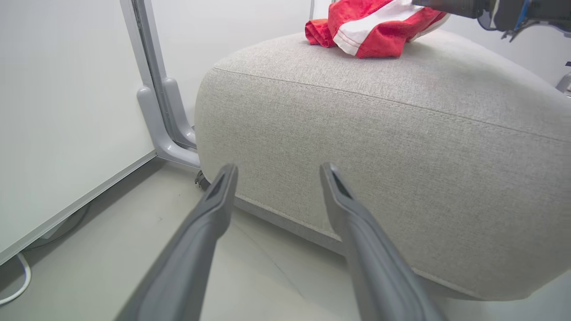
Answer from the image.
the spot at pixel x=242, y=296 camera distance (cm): 37.4
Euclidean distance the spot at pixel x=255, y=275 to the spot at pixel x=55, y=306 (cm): 33.9
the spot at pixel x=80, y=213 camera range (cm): 48.4
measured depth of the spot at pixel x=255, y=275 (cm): 40.4
